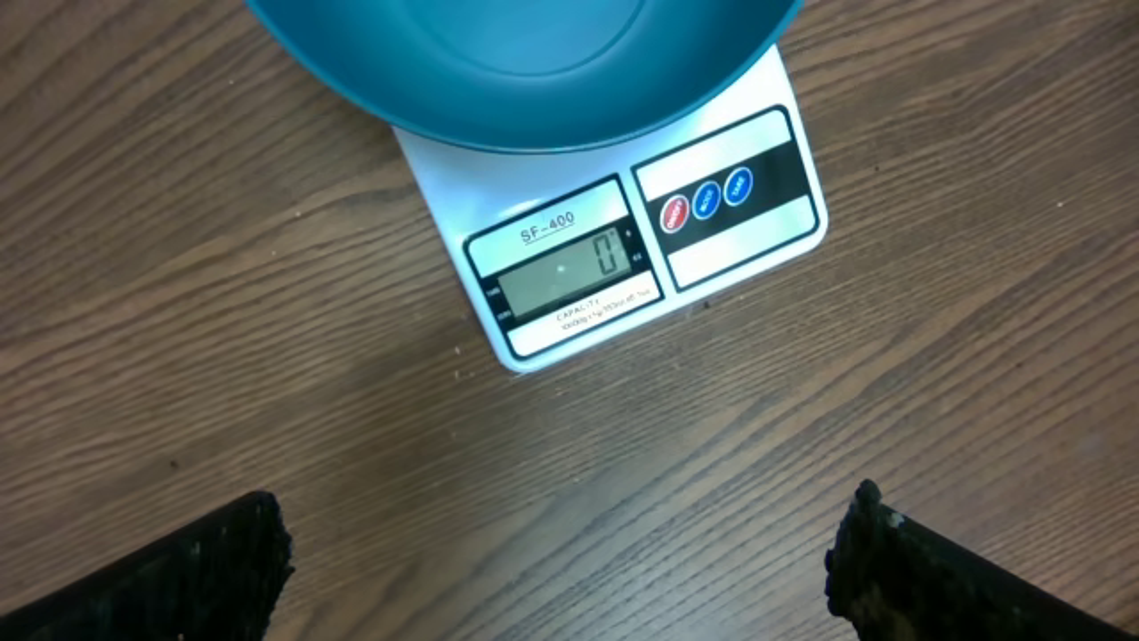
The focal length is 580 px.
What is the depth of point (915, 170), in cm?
26.0
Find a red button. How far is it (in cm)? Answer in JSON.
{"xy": [673, 212], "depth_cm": 23.5}
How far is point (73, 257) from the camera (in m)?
0.235
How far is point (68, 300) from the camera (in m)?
0.237
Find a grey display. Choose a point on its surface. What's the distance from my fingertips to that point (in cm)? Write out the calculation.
Where the fingertips would meet: at (566, 527), depth ≈ 9.5 cm
Grey display: at (588, 264), depth ≈ 23.5 cm
Ahead = object depth − fingertip depth = 23.5 − 9.5 = 14.0 cm
Right of the fingertips ≈ 0.8 cm
Down from the fingertips ≈ -5.7 cm
Distance = √(ahead² + right² + down²) = √(14.0² + 0.8² + (-5.7)²) = 15.1 cm
